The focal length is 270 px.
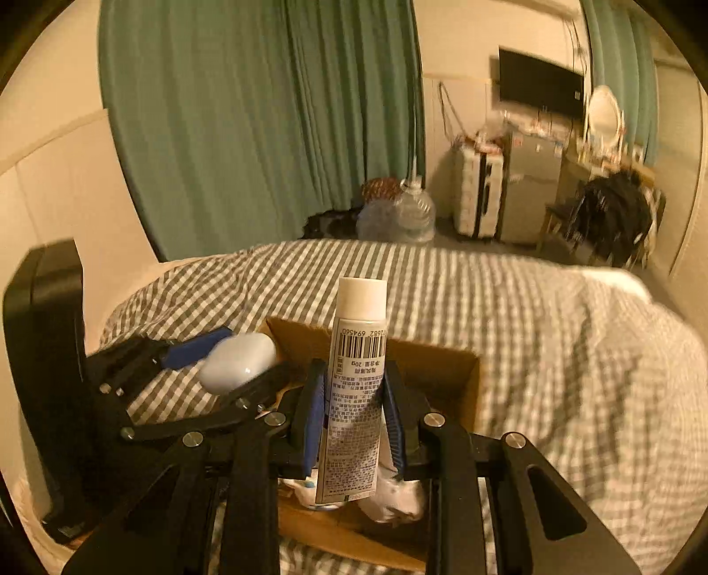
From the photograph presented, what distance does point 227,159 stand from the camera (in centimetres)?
106.5

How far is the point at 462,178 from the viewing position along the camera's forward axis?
1.500 metres

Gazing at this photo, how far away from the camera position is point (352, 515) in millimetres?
215

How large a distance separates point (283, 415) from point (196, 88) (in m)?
1.291

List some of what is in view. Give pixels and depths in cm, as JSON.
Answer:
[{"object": "barcode", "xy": [362, 345], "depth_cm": 11.1}]

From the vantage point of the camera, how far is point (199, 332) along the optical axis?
34.2 cm

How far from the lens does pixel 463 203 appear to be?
62.53 inches

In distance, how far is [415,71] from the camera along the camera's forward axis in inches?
56.34

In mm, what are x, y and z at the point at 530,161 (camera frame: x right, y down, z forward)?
(1118, -861, 1304)

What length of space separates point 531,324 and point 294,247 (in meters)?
0.437

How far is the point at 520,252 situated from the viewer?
1619 millimetres

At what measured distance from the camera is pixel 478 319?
0.339 m

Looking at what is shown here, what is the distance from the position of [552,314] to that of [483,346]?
0.127 meters

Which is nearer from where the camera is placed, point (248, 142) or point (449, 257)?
point (449, 257)

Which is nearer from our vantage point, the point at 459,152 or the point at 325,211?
the point at 459,152

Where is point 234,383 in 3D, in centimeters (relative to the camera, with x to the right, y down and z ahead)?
(-7.0, 5.1, 14.4)

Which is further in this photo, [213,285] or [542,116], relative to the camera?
[542,116]

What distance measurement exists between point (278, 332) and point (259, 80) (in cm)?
164.6
